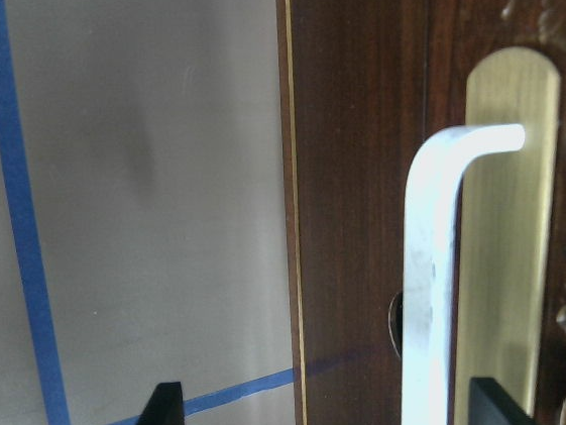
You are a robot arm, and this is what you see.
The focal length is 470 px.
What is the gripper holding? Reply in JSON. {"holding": null}
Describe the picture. A close view of a dark brown wooden piece with a curved white handle on a brass-coloured plate, beside a grey surface marked with blue lines, with dark gripper tips at the bottom edge.
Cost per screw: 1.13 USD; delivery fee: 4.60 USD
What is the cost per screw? 1.13 USD
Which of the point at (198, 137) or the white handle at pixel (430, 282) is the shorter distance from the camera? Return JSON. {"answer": "white handle at pixel (430, 282)"}
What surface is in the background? It is a plain grey surface with blue lines on it.
